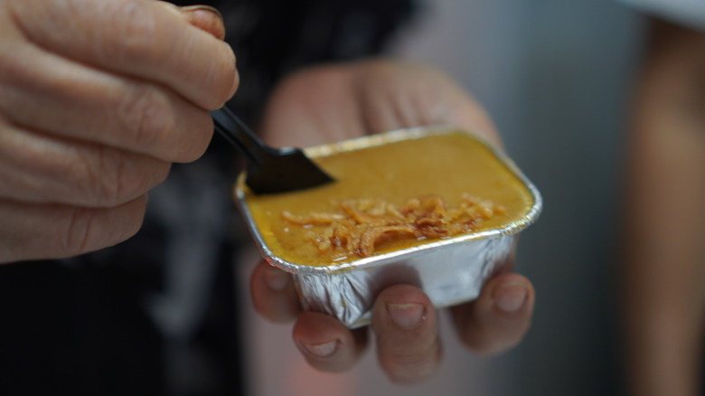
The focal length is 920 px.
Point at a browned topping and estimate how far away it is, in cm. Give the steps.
Location: (390, 222)
Endpoints: (287, 221), (506, 212)
Span in pixels = √((506 − 287)² + (221 − 212)²) = 219 px
Physical span ≈ 6.1 cm
Depth = focal length × physical span / span in pixels = 920 × 6.1 / 219 = 25.6 cm
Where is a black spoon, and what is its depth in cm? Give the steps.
Location: (268, 159)
Endpoints: (211, 116), (314, 186)
Span in pixels = √((314 − 211)² + (186 − 116)²) = 125 px
Physical span ≈ 3.7 cm
Depth = focal length × physical span / span in pixels = 920 × 3.7 / 125 = 27.2 cm
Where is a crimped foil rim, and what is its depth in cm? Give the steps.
Location: (408, 250)
Endpoints: (250, 226), (530, 183)
Span in pixels = √((530 − 250)² + (226 − 183)²) = 283 px
Physical span ≈ 8.0 cm
Depth = focal length × physical span / span in pixels = 920 × 8.0 / 283 = 26.0 cm
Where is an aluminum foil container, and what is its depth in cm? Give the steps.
Location: (406, 265)
Endpoints: (273, 265), (536, 216)
Span in pixels = √((536 − 273)² + (265 − 216)²) = 268 px
Physical span ≈ 7.4 cm
Depth = focal length × physical span / span in pixels = 920 × 7.4 / 268 = 25.4 cm
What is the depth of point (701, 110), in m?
0.365
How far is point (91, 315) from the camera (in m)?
0.341
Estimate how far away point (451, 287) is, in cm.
26.2
